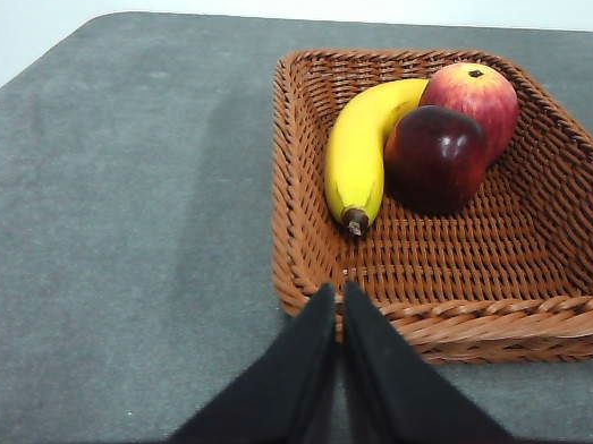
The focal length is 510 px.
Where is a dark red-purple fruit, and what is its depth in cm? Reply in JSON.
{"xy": [435, 159], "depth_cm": 29.8}
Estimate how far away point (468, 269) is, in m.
0.289
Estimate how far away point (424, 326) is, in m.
0.194
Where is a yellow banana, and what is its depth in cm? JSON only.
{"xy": [359, 145], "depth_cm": 32.1}
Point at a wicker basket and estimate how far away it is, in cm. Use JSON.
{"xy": [308, 240], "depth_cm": 24.0}
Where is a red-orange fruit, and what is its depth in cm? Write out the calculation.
Position in the image: (472, 96)
Opposite edges: (440, 70), (512, 135)
Span in the image = √((512 − 440)² + (135 − 70)²) = 97 px
True span ≈ 6.7 cm
Distance = focal length × true span / span in the image = 510 × 6.7 / 97 = 35.2 cm
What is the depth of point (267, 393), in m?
0.077
